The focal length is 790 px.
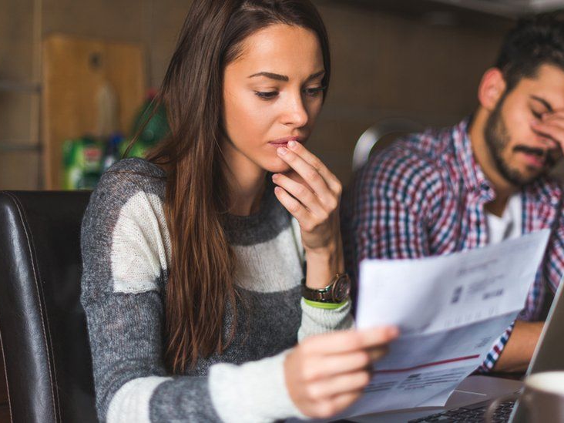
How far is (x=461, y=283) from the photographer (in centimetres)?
63

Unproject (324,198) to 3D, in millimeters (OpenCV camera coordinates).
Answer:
(57, -17, 1059)

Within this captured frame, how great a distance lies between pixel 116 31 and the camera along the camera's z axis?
2202 millimetres

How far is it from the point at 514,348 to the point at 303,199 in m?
0.49

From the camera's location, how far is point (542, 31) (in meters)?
1.68

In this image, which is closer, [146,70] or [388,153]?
[388,153]

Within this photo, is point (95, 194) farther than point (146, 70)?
No

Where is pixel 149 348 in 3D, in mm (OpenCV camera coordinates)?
(-147, 152, 883)

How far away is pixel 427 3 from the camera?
267 centimetres

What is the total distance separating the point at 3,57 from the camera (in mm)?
1996

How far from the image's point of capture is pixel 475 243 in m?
1.60

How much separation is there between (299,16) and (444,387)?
1.73 ft

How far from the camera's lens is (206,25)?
1.08 meters

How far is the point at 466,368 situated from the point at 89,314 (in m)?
0.42

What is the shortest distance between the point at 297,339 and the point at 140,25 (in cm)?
136

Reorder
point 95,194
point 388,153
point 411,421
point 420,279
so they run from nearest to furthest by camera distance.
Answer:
point 420,279 → point 411,421 → point 95,194 → point 388,153

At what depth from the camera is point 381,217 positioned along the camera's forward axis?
1467mm

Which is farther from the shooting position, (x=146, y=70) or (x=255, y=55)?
(x=146, y=70)

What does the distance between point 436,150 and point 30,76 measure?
106cm

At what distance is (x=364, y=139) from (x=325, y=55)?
1801mm

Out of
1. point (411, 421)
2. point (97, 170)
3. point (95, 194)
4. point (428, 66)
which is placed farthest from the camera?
point (428, 66)

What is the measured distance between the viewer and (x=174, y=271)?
1002 millimetres

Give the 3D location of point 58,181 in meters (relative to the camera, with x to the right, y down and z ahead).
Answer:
(-0.57, -0.08, 2.04)
